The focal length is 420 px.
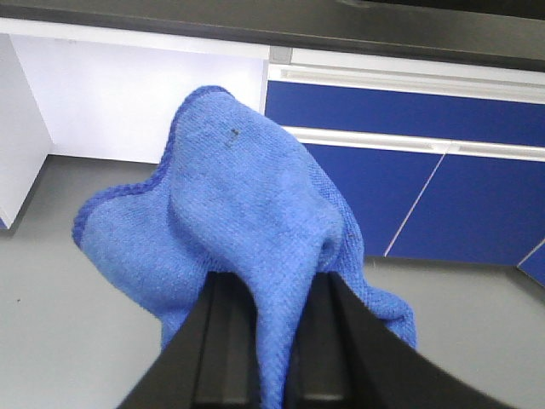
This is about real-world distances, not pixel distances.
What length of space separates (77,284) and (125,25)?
798 millimetres

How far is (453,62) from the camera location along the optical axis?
719 millimetres

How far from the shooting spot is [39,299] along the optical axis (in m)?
1.15

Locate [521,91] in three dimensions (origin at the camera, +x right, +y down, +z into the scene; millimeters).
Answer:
(461, -186, 796)

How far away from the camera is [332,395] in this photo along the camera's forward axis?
7.5 cm

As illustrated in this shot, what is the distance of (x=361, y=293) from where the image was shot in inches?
5.08

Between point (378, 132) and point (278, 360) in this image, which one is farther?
point (378, 132)

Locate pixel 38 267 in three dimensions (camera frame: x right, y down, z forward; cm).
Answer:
(-66.3, 21.3, 120.8)

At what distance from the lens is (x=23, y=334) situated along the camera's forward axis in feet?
3.57

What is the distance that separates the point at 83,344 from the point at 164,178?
1.10 meters

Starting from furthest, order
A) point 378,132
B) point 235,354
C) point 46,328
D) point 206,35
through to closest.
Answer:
point 46,328, point 378,132, point 206,35, point 235,354

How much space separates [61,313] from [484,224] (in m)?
1.14

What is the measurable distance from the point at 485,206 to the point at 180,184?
108.0cm

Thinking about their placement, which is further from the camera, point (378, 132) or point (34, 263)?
point (34, 263)

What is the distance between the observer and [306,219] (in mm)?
116

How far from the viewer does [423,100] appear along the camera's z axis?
81.3 cm

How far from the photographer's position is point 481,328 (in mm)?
1225

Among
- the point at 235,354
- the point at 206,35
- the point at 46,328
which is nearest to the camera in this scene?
the point at 235,354

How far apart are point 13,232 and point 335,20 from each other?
1.11m

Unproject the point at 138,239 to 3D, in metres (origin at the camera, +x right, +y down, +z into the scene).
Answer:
(-0.044, 0.016, 0.139)

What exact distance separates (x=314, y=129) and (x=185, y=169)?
744 millimetres

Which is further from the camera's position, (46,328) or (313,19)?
(46,328)

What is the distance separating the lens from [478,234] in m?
1.16
